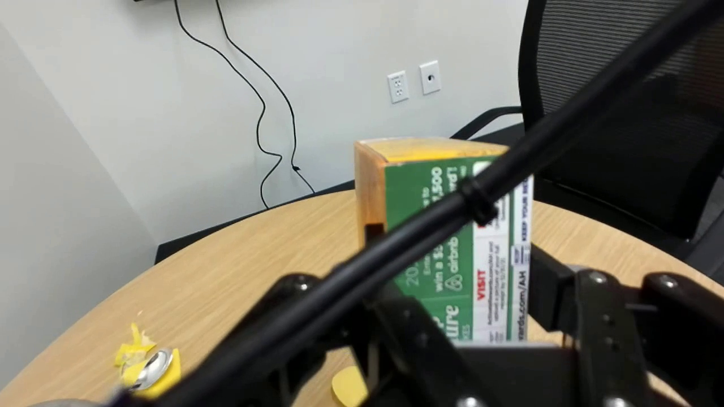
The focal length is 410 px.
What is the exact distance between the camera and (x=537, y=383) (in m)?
0.085

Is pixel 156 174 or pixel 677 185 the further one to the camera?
pixel 156 174

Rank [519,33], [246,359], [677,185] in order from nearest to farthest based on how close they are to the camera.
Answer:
[246,359]
[677,185]
[519,33]

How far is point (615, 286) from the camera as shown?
11.7 centimetres

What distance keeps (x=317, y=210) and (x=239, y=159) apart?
2.778 feet

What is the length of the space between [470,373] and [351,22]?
1.387 meters

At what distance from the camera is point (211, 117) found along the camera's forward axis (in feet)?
4.339

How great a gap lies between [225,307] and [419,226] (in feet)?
1.675

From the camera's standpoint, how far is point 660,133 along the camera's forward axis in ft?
2.452

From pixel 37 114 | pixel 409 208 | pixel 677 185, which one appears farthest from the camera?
pixel 37 114

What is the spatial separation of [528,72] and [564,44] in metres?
0.100

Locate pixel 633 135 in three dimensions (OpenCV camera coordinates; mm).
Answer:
(510, -132, 792)

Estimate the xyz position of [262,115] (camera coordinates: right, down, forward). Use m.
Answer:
(-0.341, -0.295, 1.377)

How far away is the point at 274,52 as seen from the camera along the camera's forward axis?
1289 mm

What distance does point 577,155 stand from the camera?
925 millimetres

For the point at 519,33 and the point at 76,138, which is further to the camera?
the point at 519,33

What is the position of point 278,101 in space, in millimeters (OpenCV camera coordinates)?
(-287, -341, 1372)

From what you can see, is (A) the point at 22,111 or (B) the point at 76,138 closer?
(A) the point at 22,111

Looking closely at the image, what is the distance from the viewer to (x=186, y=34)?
118.6 cm

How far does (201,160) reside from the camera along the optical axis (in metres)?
1.387

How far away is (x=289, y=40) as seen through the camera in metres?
1.285

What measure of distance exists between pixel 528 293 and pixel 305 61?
4.328 ft

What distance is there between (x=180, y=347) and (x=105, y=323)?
145 millimetres
